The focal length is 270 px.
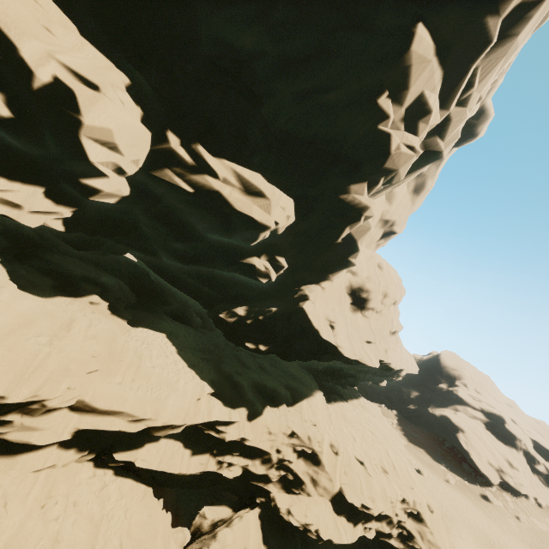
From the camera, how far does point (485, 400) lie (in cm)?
6100

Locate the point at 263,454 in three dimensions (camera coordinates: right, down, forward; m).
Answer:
(-0.63, 10.61, 16.20)

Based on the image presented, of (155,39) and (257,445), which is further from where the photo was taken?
(257,445)

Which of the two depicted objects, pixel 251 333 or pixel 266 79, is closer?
pixel 266 79

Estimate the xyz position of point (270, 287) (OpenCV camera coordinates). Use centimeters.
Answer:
(-31, 106, 2181)

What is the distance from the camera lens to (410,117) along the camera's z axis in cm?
1552

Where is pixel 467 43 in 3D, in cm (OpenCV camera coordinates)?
(1004, -1205, 1430)

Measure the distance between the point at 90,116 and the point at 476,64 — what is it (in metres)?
19.7

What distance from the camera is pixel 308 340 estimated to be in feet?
57.2

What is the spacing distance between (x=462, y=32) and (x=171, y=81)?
48.1 ft

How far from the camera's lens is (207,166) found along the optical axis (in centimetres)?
1251

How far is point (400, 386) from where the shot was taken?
232 ft

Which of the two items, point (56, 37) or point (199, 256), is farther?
point (199, 256)

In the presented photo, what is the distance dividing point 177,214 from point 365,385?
77374 mm

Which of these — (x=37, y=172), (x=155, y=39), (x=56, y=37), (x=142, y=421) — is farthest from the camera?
(x=155, y=39)

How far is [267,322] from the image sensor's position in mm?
17938

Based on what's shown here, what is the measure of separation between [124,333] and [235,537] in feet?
37.6

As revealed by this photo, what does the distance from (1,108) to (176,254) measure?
1015 centimetres

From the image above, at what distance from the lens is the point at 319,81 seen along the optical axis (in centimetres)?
1369

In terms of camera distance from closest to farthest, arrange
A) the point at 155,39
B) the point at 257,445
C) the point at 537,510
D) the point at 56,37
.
the point at 56,37
the point at 155,39
the point at 257,445
the point at 537,510

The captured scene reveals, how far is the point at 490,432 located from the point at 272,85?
7040 cm

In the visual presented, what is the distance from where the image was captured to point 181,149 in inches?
476

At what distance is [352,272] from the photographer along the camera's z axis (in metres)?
24.4
